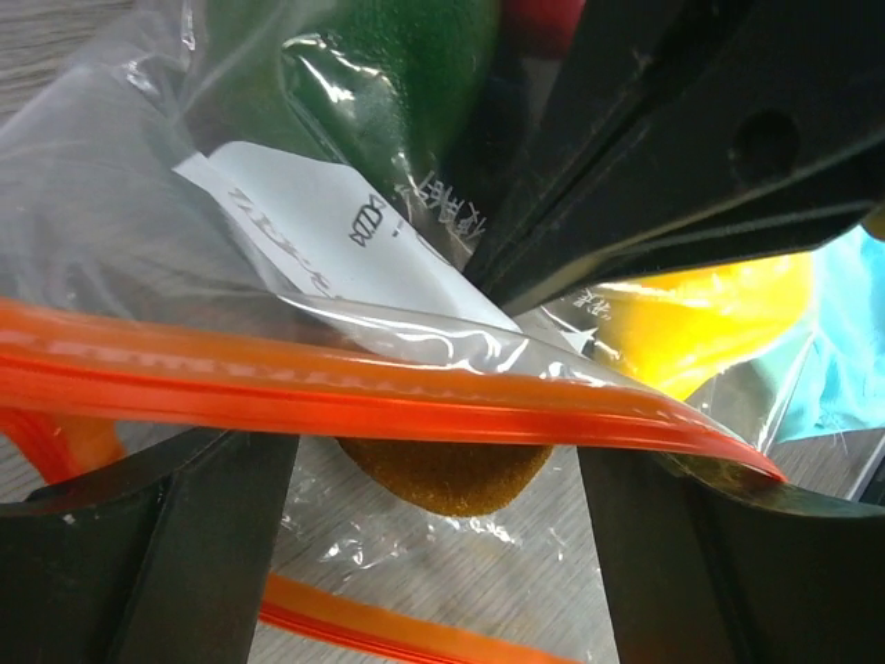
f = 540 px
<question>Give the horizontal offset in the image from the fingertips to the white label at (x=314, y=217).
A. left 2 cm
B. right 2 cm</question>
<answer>A</answer>
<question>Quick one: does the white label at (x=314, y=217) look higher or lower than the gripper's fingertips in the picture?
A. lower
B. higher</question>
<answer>B</answer>
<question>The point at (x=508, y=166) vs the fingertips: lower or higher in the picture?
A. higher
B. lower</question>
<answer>A</answer>
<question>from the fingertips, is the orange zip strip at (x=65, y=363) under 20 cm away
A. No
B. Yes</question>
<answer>B</answer>
